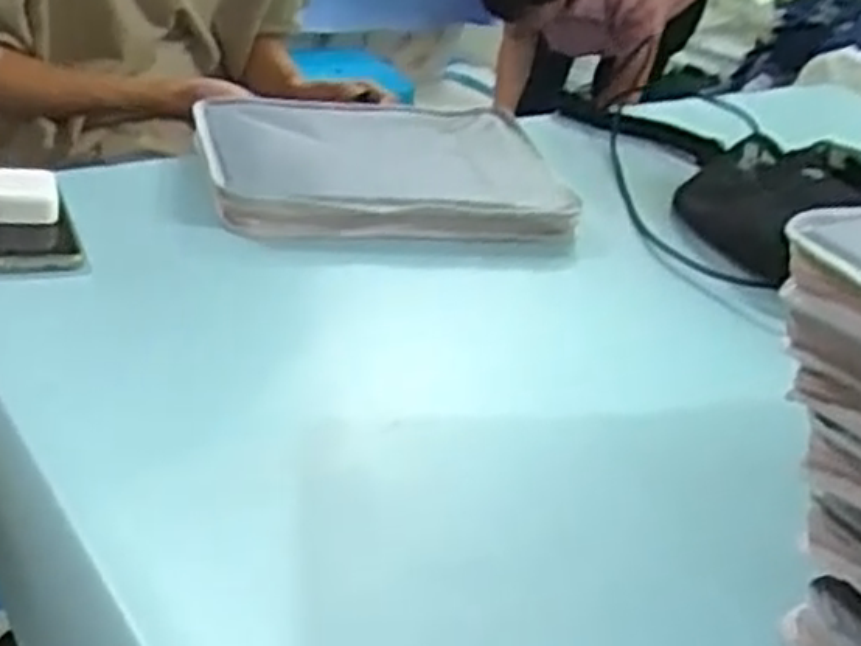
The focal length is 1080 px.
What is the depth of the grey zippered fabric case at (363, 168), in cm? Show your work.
Edges: (209, 182), (569, 186)
True span ~ 32.7 cm
Span in pixels = sqrt((569 - 209)**2 + (186 - 182)**2) = 360 px
Distance from the camera = focal length * true span / span in pixels = 1080 * 32.7 / 360 = 98.1 cm
